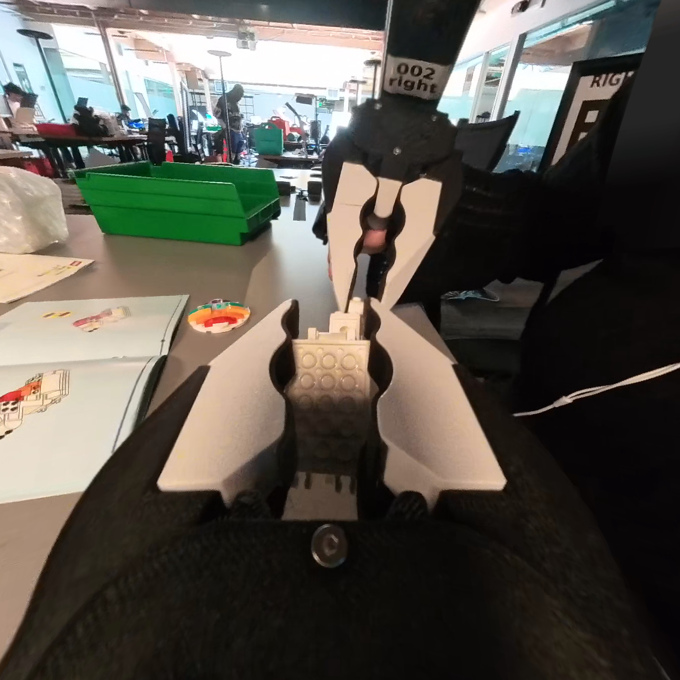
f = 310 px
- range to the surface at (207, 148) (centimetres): 484
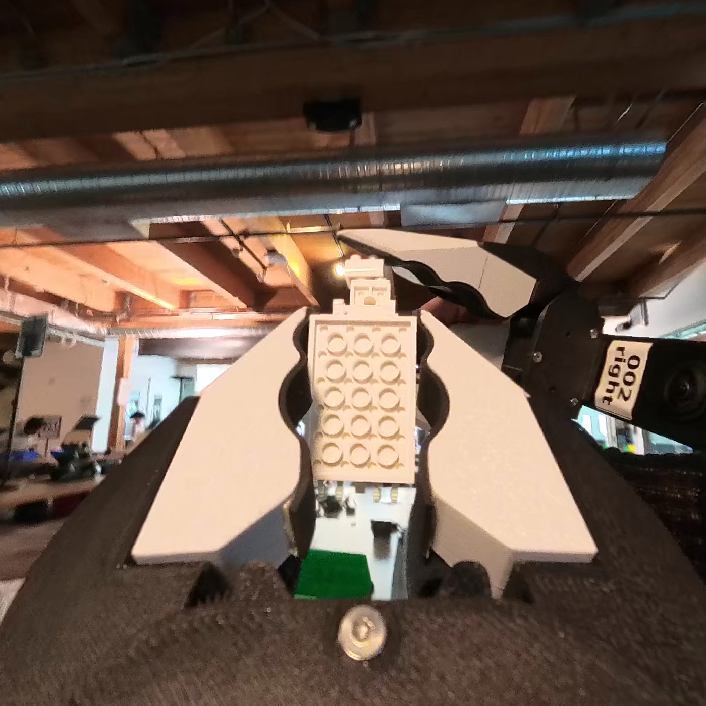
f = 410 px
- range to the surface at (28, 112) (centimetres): 243
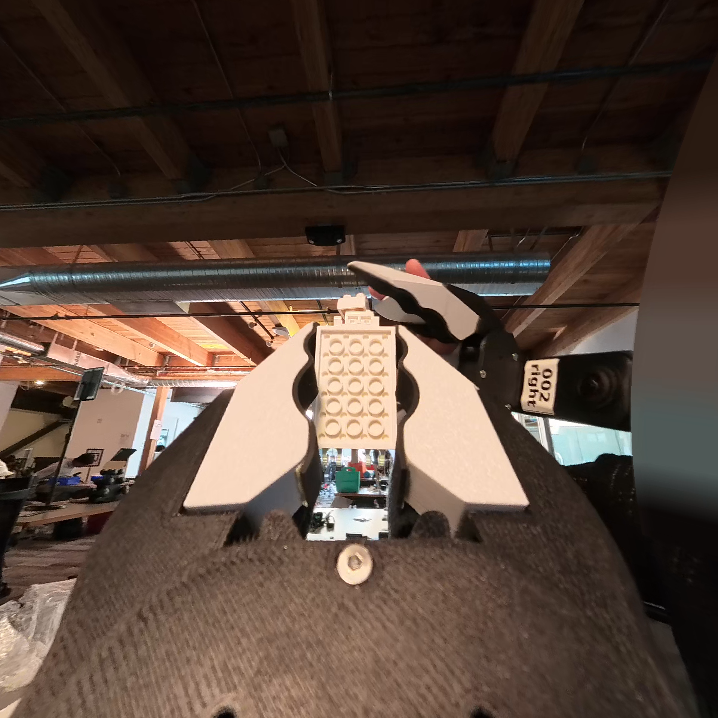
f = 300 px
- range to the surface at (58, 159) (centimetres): 251
